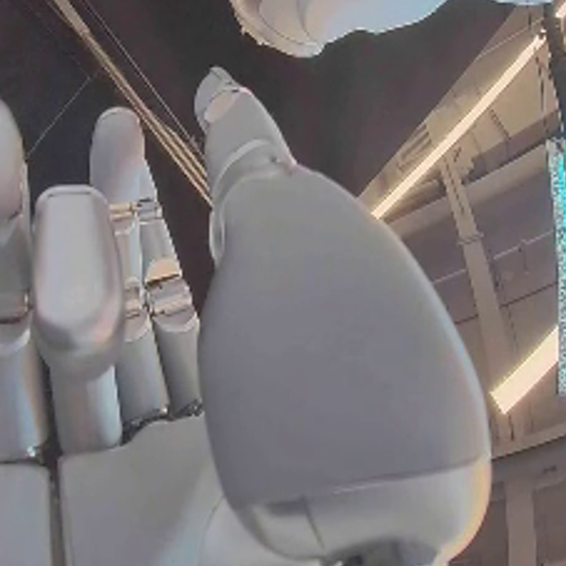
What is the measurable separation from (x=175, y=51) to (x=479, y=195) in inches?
109.05

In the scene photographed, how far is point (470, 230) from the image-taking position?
7.477 feet

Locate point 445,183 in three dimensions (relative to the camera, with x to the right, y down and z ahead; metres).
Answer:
(1.458, -0.658, 2.775)

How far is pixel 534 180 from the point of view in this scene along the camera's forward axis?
2.35 m

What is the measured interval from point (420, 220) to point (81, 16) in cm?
289.8

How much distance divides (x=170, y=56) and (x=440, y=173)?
8.838ft

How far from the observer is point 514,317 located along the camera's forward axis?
231.8 centimetres

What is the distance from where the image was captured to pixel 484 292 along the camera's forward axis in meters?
1.98

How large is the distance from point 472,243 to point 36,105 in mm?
2514

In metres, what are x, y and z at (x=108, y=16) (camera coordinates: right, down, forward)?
(-0.487, -0.600, 0.733)

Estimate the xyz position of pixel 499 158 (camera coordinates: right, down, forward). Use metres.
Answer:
(2.089, -0.851, 2.770)

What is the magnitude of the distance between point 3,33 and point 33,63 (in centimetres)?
10.0

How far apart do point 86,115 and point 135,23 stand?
10.45 inches

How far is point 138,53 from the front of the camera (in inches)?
32.14

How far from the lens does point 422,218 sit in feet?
9.61

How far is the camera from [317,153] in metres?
1.14

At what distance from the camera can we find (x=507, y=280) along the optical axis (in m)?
2.40

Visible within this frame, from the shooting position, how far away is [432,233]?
2.81 m
